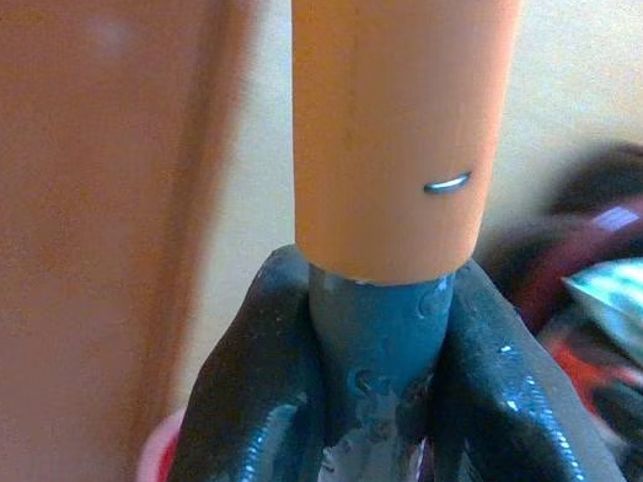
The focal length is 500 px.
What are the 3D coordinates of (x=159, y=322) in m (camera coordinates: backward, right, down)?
(-0.693, -0.225, 0.114)

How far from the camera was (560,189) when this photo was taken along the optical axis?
33.23 inches

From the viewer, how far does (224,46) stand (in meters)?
0.51

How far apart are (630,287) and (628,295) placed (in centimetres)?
1.5

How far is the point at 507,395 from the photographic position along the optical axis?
2.36 inches

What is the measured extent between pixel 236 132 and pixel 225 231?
0.14 meters

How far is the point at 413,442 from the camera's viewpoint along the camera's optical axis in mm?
77

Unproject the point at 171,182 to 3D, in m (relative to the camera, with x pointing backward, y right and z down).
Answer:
(-0.576, -0.173, -0.067)

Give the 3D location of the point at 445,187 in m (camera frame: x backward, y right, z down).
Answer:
(-0.057, 0.014, -0.006)

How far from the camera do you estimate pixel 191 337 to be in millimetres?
735

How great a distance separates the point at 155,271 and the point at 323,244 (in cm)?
62.1

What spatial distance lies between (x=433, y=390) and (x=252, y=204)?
0.58 metres

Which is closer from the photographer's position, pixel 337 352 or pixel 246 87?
pixel 337 352

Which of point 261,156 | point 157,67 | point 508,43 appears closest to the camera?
point 508,43

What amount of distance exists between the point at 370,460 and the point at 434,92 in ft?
0.18

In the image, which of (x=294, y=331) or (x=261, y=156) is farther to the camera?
(x=261, y=156)

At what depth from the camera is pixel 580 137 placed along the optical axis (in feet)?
2.64

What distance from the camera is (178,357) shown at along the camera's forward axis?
2.451ft

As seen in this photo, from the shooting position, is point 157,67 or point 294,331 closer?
point 294,331

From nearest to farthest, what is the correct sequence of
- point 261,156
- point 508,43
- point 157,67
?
1. point 508,43
2. point 157,67
3. point 261,156

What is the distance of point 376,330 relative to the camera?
0.07 meters

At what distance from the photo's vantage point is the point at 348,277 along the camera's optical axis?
0.202ft

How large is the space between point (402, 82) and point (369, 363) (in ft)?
0.12
